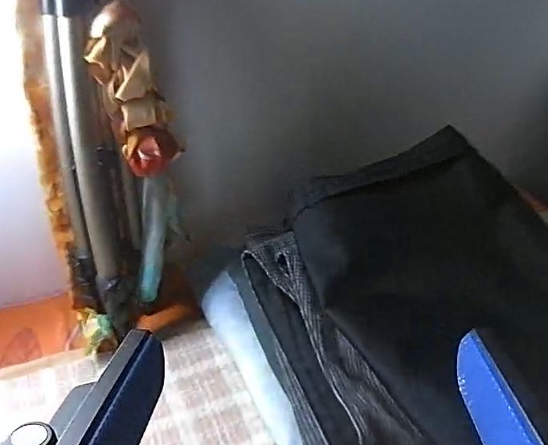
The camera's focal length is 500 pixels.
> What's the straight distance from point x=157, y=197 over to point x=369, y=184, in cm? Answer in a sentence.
Taking depth into account, point x=157, y=197 and point x=369, y=184 are 15.4cm apart.
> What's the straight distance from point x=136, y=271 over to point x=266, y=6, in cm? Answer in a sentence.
Taking depth into account, point x=136, y=271 and point x=266, y=6 are 23.2cm apart.
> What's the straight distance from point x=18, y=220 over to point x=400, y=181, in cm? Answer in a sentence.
Taking depth into account, point x=18, y=220 and point x=400, y=181 are 30.9cm apart.
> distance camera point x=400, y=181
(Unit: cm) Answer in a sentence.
Seen from the camera, point x=400, y=181 lies at a depth of 35.5cm.
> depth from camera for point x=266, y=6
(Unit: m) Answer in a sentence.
The distance from the camera to point x=266, y=6 is 0.371m.
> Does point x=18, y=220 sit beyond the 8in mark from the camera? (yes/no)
yes
